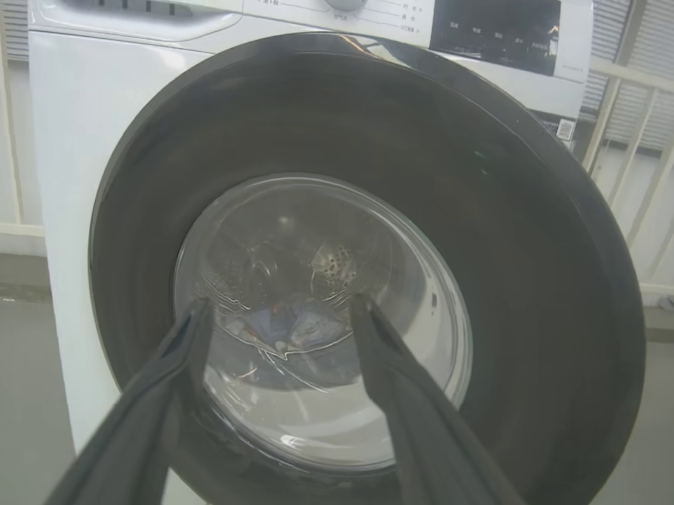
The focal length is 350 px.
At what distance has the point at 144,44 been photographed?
280 mm

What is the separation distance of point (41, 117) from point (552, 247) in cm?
41.8

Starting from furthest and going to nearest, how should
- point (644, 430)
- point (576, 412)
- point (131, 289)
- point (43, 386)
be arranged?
point (644, 430), point (43, 386), point (131, 289), point (576, 412)

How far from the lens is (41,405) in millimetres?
618

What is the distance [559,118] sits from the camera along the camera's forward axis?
39.9 centimetres

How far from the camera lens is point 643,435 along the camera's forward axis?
37.38 inches

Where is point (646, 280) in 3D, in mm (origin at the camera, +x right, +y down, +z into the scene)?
(1189, 109, 1436)

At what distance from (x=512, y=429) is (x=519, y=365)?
0.051m

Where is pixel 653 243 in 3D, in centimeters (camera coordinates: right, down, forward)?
(118.8, -3.4, 140.0)

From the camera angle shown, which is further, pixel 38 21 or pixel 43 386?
pixel 43 386

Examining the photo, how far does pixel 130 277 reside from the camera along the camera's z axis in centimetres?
31.6

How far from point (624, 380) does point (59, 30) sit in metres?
0.490

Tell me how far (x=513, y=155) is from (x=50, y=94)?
0.373 metres

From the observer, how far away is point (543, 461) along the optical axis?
0.246 metres

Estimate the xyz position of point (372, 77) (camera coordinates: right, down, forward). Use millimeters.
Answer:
(21, -105, 206)

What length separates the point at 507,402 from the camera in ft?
0.845

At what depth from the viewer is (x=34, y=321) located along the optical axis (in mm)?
782

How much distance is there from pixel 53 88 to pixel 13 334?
798 millimetres

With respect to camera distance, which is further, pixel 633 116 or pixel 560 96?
pixel 633 116

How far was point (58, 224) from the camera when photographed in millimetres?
311

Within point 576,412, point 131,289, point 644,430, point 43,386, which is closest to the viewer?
point 576,412

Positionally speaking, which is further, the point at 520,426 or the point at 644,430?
the point at 644,430

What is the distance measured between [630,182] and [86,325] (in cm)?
168.5
